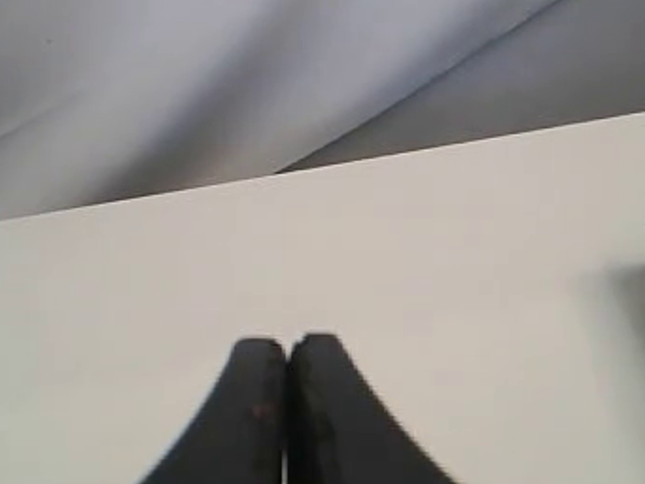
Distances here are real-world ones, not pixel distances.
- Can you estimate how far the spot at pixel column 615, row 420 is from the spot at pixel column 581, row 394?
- roughly 0.022 m
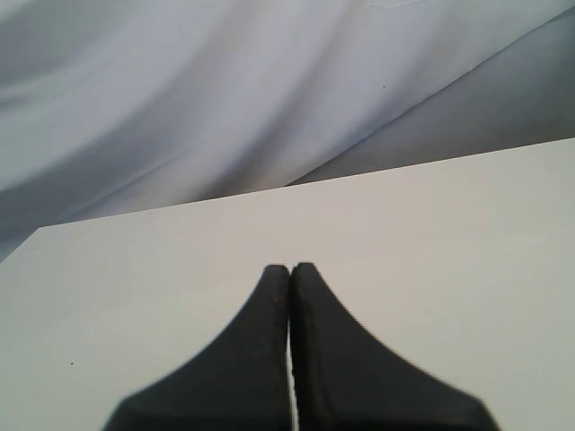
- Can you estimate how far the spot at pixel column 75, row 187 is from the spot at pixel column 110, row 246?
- roughly 0.401 m
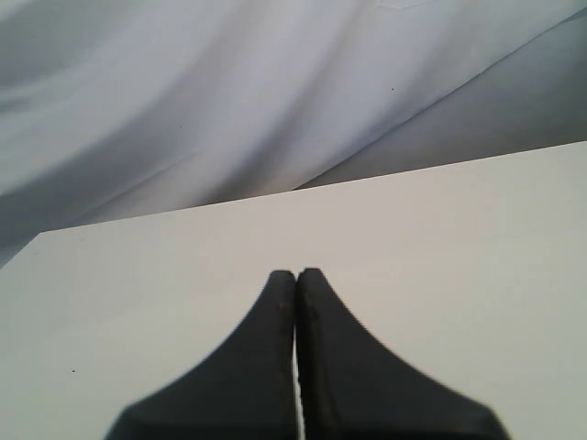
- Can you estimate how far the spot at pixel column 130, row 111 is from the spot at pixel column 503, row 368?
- roughly 0.808 m
